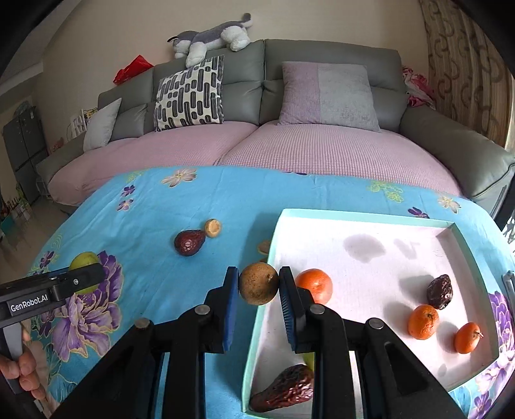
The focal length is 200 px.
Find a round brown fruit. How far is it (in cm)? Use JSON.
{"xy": [258, 287], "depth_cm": 10.7}
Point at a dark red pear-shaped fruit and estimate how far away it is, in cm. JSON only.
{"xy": [189, 242], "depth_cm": 23.4}
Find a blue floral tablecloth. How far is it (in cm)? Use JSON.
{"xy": [154, 226], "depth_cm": 29.6}
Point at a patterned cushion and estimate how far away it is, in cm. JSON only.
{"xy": [190, 93], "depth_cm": 74.5}
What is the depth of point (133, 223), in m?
0.306
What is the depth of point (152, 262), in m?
0.238
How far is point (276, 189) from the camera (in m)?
0.343
